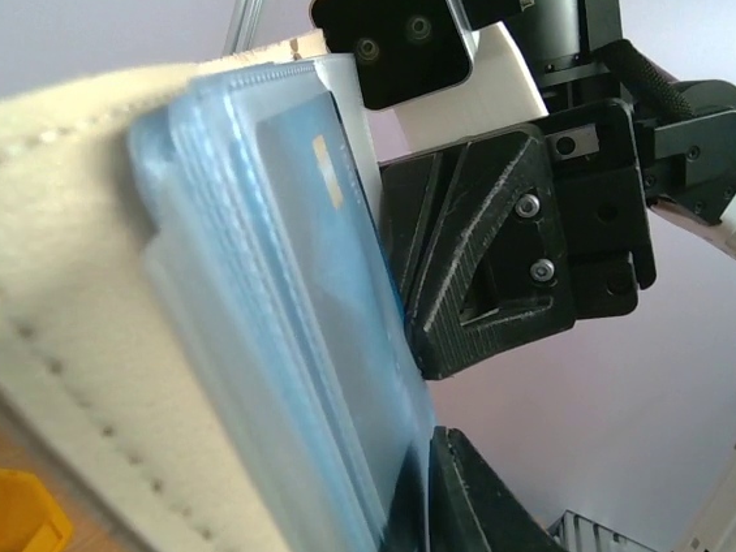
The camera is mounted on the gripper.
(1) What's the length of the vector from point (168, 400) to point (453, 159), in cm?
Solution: 13.3 cm.
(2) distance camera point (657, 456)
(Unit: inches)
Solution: 27.9 in.
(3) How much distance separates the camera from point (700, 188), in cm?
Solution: 24.4 cm.
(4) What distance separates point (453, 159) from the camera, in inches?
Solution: 6.3 in.
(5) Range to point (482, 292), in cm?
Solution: 16.3 cm.
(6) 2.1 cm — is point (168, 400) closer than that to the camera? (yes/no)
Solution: No.
